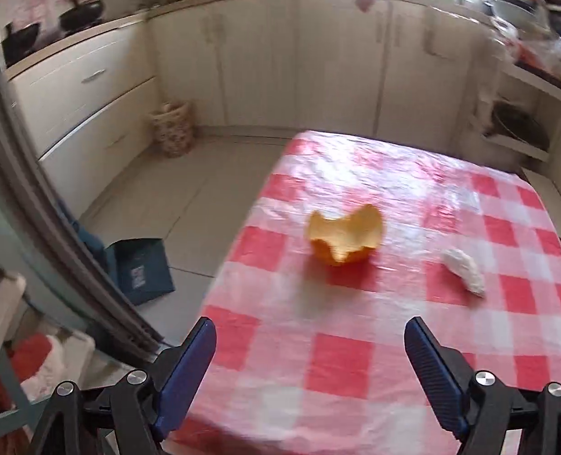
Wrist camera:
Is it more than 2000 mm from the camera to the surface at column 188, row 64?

no

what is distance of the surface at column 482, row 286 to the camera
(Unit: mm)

roughly 255 mm

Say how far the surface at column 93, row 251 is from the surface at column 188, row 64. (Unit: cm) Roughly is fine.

roughly 101 cm

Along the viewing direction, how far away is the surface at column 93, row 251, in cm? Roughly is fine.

roughly 62 cm

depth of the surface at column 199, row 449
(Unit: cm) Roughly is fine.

roughly 19 cm

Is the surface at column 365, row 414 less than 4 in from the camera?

no

